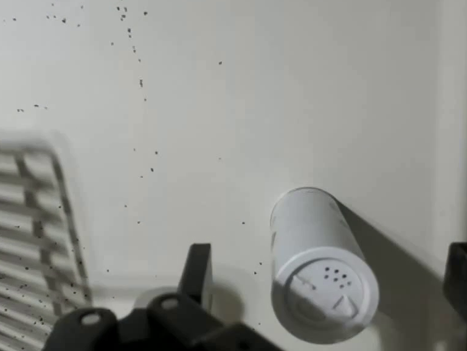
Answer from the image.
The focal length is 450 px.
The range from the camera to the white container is 7 inches.
